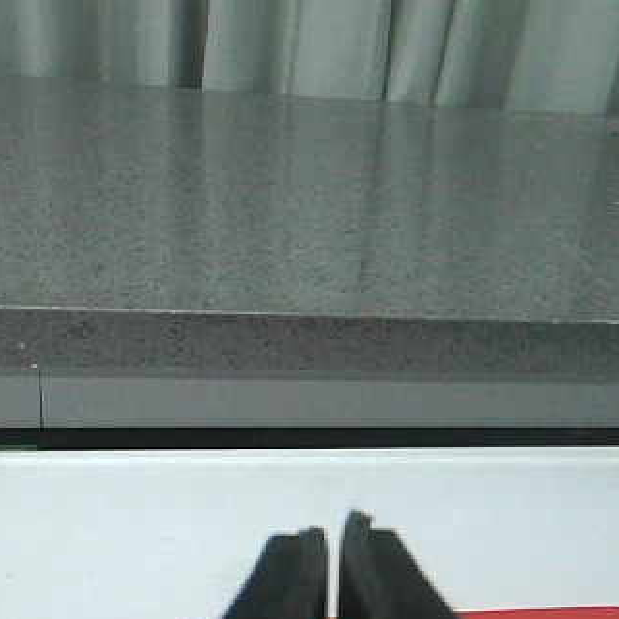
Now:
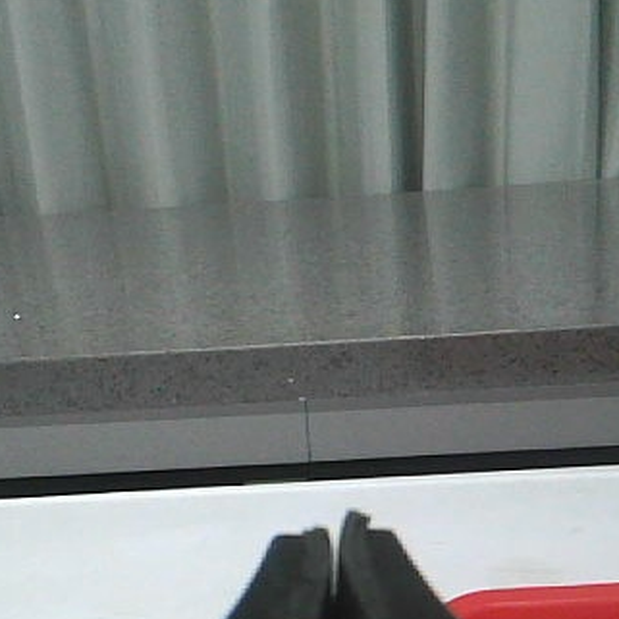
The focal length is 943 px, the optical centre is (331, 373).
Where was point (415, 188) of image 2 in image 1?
[194, 82]
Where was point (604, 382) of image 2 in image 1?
[356, 370]
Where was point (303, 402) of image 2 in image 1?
[36, 368]
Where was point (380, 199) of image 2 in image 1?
[154, 94]
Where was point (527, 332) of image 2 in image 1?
[284, 317]
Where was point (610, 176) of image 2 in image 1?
[394, 100]
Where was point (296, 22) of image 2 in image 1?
out of view
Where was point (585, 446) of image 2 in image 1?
[332, 427]
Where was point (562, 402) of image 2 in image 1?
[313, 385]
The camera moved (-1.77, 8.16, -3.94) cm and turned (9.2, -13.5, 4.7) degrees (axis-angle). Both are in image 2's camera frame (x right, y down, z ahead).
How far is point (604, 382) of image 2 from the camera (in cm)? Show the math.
In image 1: (356, 370)
Lens distortion: small
With the camera's turn undone = (356, 370) rotated by (-9.2, 13.5, -4.7) degrees = (592, 514)
Disparity in y = 514 − 382 = 132 px
Pixels from centre = 514 − 373 = 141 px
Depth = (focal length × move down − pixels from centre × move ahead) ÷ disparity = (943 × 8.16 − 141 × (-3.94)) ÷ 132 = (7694.88 − (-555.54)) ÷ 132 = 8250.42 ÷ 132 = 62.5 cm
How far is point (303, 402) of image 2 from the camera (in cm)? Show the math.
In image 1: (36, 368)
Lens distortion: small
With the camera's turn undone = (36, 368) rotated by (-9.2, 13.5, -4.7) degrees = (272, 533)
Disparity in y = 533 − 402 = 131 px
Pixels from centre = 533 − 373 = 160 px
Depth = (focal length × move down − pixels from centre × move ahead) ÷ disparity = (943 × 8.16 − 160 × (-3.94)) ÷ 131 = (7694.88 − (-630.4)) ÷ 131 = 8325.28 ÷ 131 = 63.6 cm
